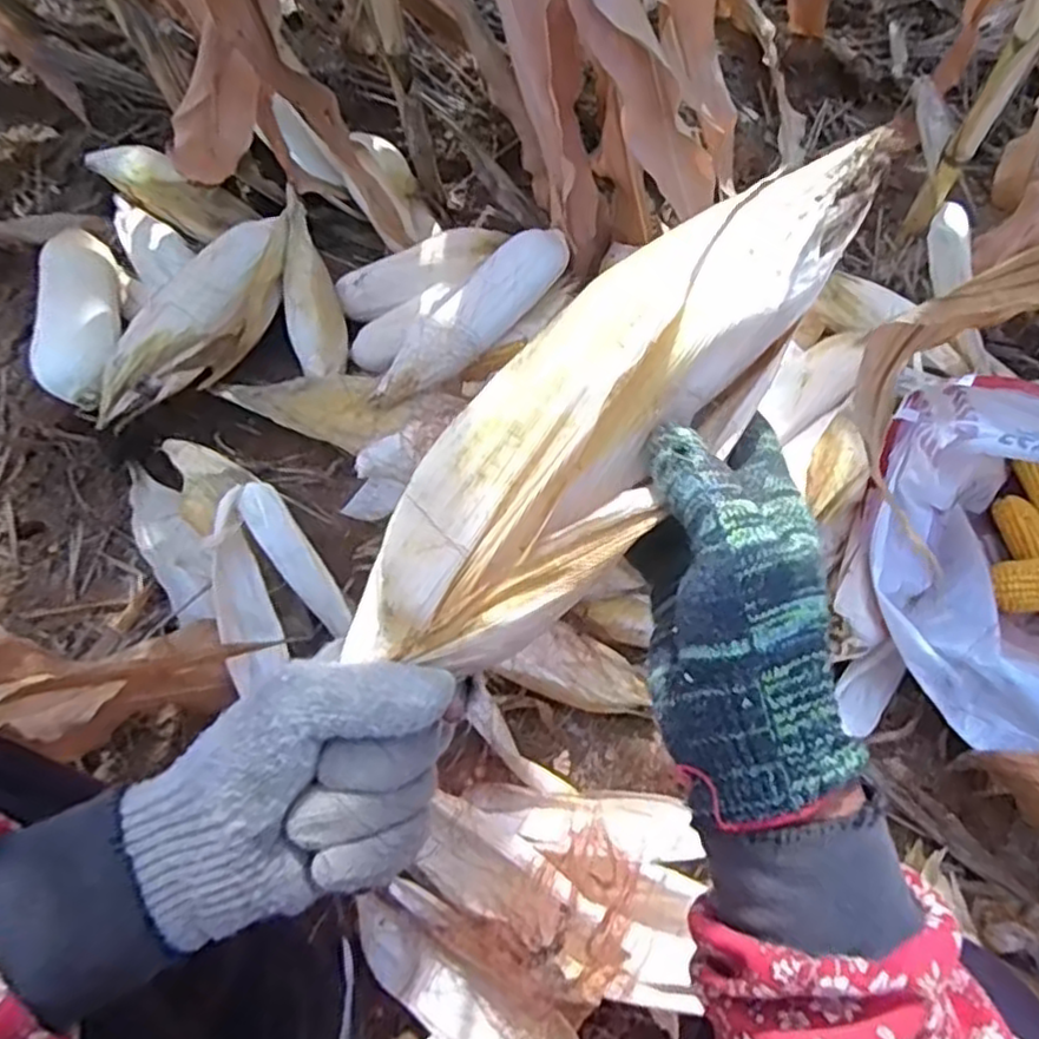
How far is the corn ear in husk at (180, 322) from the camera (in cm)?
81.5
